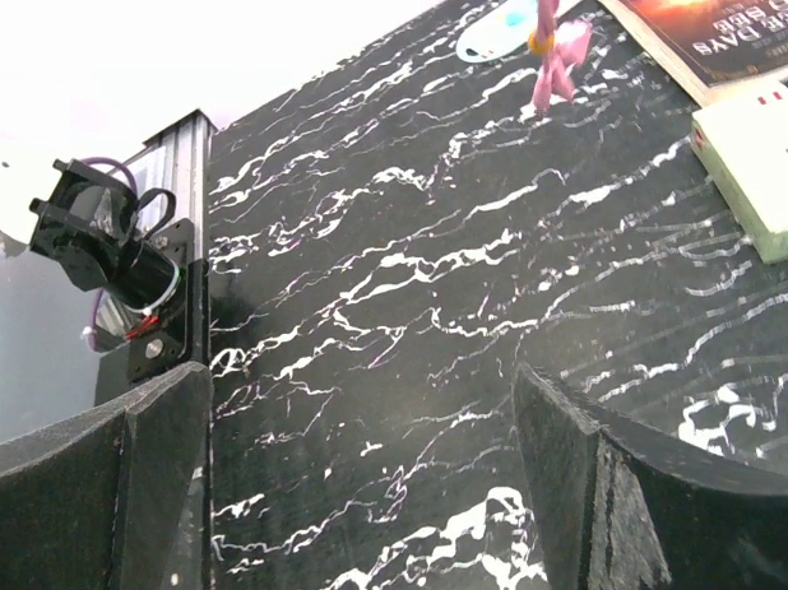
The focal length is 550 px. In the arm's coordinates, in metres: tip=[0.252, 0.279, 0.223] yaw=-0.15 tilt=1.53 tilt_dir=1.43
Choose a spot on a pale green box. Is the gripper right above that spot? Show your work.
Pale green box: at (783, 170)
Spot straight below the gripper: (528, 552)
Gap right in the image ≈ 0.190 m
Gap up in the image ≈ 0.178 m
Image right, in the arm's axes = (cos(yaw), sin(yaw)) = (cos(-0.15), sin(-0.15)) = (0.989, -0.149)
Image up, in the arm's axes = (-sin(yaw), cos(yaw)) = (0.149, 0.989)
Move = gap right * image right + gap up * image up = 0.190 * (0.989, -0.149) + 0.178 * (0.149, 0.989) = (0.214, 0.148) m
Goal = tip + move = (0.252, 0.279) + (0.214, 0.148) = (0.466, 0.427) m
Length of the move = sqrt(0.214^2 + 0.148^2) = 0.260 m
Lined up (within 0.02 m)? 0.260 >= 0.02, so no
